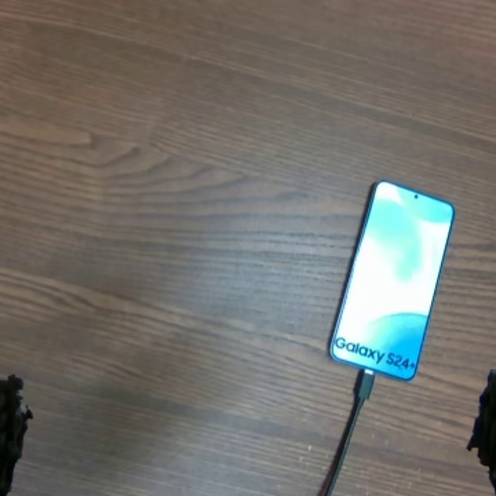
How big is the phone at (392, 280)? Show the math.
Actual size ≈ 15.4 cm
Opposite edges: (370, 368), (416, 192)
Size in the image = √((416 - 370)² + (368 - 192)²) = 182 px
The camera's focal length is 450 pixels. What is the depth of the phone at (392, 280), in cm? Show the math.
Distance = focal length · actual size / size in the image = 450 · 15.4 / 182 = 38.1 cm
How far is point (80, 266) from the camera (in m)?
0.355
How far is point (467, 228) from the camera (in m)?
0.397
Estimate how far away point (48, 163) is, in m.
0.363
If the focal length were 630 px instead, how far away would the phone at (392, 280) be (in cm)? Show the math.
Distance = focal length · actual size / size in the image = 630 · 15.4 / 182 = 53.3 cm
